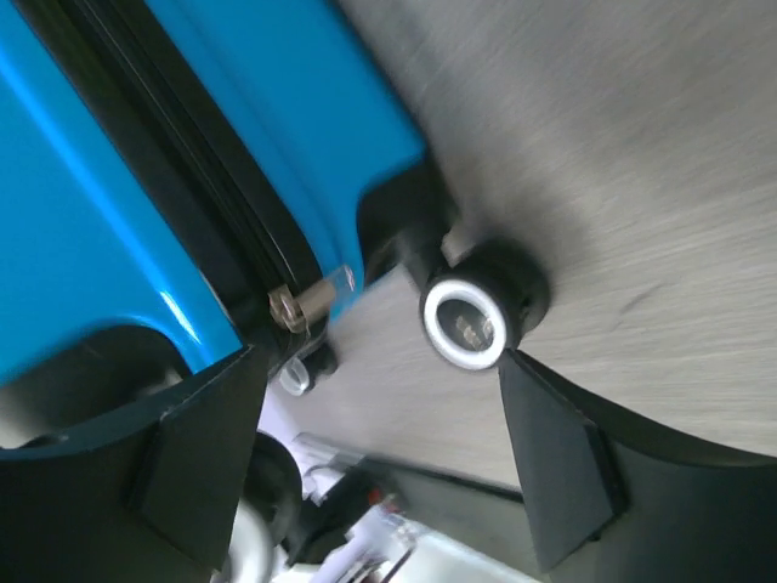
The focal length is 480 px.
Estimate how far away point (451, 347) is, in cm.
24.4
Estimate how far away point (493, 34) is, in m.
0.197
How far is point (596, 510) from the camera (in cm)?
7.8
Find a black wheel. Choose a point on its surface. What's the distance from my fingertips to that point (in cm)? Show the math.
Where the fingertips would meet: pixel (381, 348), depth ≈ 14.9 cm
Black wheel: pixel (481, 306), depth ≈ 21.9 cm
Ahead = object depth − fingertip depth = 21.9 − 14.9 = 7.0 cm
Right of the fingertips ≈ 4.5 cm
Down from the fingertips ≈ -1.1 cm
Total distance = √(ahead² + right² + down²) = √(7.0² + 4.5² + (-1.1)²) = 8.4 cm
